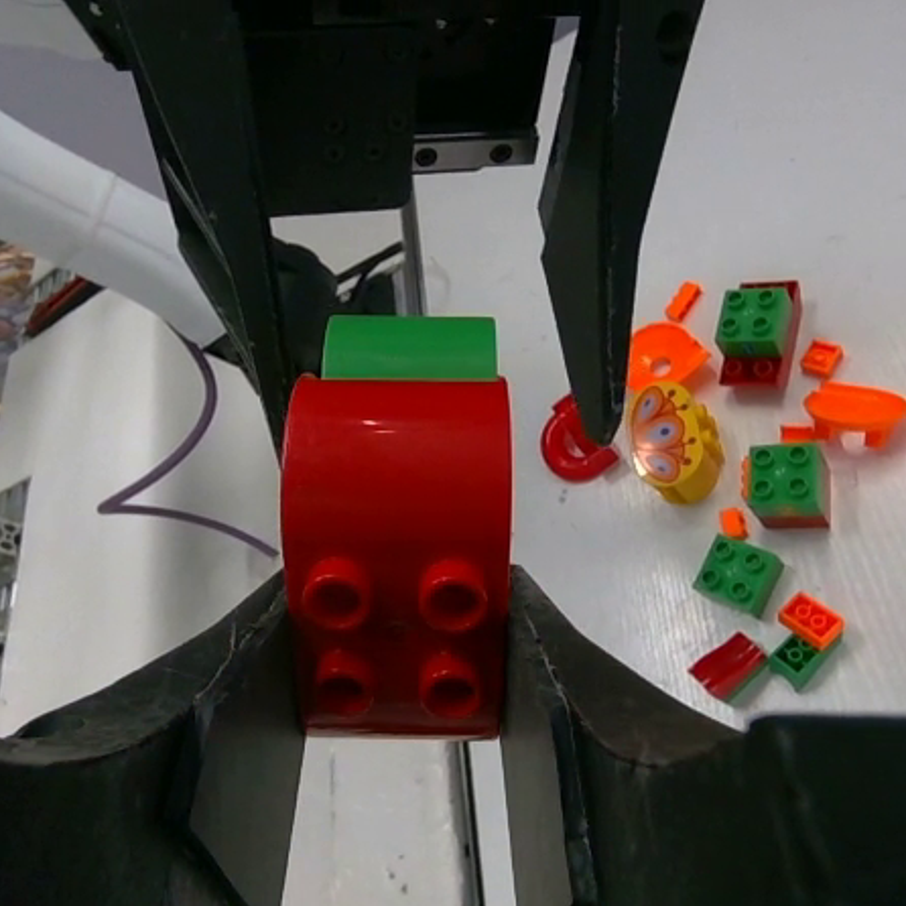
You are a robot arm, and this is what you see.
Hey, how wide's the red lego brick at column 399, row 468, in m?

0.031

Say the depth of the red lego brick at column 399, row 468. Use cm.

10.9

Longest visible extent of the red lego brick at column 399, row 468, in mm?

53

